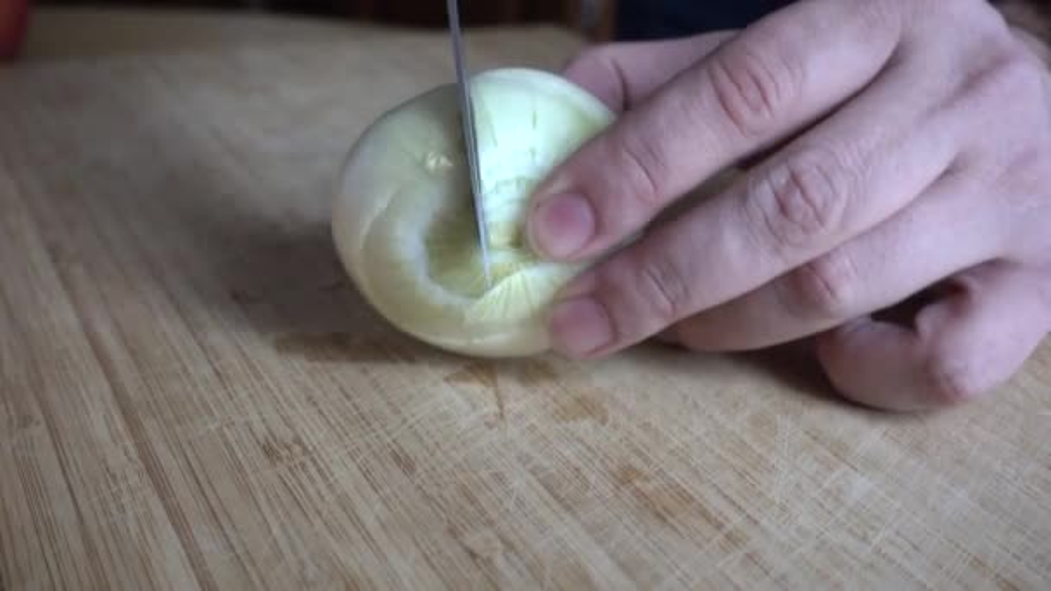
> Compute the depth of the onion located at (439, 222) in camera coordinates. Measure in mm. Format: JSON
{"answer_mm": 282}
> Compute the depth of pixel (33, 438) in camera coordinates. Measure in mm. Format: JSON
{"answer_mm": 284}
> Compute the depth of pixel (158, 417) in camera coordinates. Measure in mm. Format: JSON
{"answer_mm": 291}
